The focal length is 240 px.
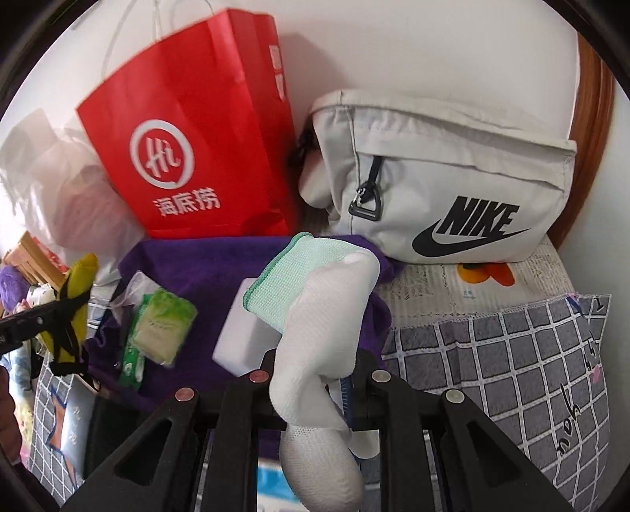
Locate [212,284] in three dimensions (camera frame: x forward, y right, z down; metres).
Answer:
(0.272, -0.129, 0.019)

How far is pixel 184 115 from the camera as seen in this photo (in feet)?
0.527

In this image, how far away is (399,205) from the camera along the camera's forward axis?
0.212 meters

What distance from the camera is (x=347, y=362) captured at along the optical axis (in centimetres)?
8.0

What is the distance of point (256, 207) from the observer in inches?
9.64

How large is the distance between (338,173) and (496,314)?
0.224m

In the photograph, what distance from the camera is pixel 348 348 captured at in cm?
8.0

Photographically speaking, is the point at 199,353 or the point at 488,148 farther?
the point at 199,353

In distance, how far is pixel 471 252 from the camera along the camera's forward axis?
0.227 m

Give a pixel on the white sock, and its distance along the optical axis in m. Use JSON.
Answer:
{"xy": [322, 334], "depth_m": 0.080}

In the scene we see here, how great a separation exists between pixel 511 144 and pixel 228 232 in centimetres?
32.9

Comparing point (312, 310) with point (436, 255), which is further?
point (436, 255)

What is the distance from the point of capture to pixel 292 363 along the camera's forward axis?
0.242 ft

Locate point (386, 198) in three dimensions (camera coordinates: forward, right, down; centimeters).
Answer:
(21.5, 6.3, -6.5)

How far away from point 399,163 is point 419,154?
2.0 centimetres

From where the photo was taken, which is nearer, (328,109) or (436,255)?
(328,109)

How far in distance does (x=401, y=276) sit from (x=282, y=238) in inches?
5.36

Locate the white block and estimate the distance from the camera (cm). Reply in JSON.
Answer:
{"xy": [243, 334], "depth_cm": 16.9}

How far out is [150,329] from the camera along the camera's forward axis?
0.202 meters
